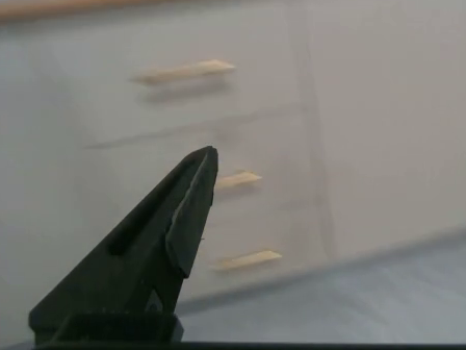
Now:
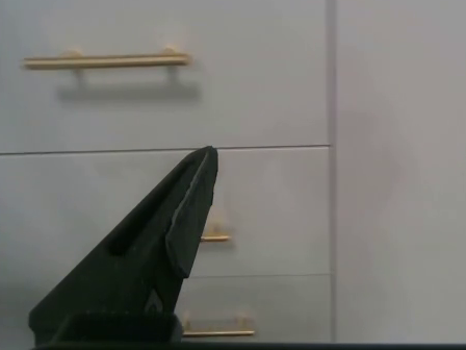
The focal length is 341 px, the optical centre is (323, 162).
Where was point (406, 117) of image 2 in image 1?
[347, 80]
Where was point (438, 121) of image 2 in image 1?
[365, 80]
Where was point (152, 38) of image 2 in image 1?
[206, 53]
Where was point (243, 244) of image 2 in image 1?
[261, 184]
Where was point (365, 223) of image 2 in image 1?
[336, 154]
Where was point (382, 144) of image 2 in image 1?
[337, 98]
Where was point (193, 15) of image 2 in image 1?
[228, 38]
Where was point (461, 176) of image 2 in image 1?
[385, 112]
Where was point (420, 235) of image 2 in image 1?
[371, 158]
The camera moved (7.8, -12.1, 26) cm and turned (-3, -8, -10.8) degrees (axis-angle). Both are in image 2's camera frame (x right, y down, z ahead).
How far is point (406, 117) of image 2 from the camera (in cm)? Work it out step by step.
In image 1: (347, 80)
Lens distortion: small
With the camera's turn undone = (347, 80) rotated by (3, 8, 10.8) degrees = (413, 70)
Parallax in y = 70 - 117 = -47 px
Pixels from centre = 70 - 162 = -92 px
Depth = (focal length * move down - pixels from centre * move ahead) / parallax = (341 * (-12.1) - (-92) * 26) / (-47) = (-4126.1 - (-2392)) / (-47) = -1734.1 / (-47) = 36.9 cm
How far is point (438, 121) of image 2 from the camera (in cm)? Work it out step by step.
In image 1: (365, 80)
Lens distortion: small
With the camera's turn undone = (365, 80) rotated by (3, 8, 10.8) degrees = (432, 72)
Parallax in y = 72 - 121 = -49 px
Pixels from centre = 72 - 162 = -90 px
Depth = (focal length * move down - pixels from centre * move ahead) / parallax = (341 * (-12.1) - (-90) * 26) / (-49) = (-4126.1 - (-2340)) / (-49) = -1786.1 / (-49) = 36.5 cm
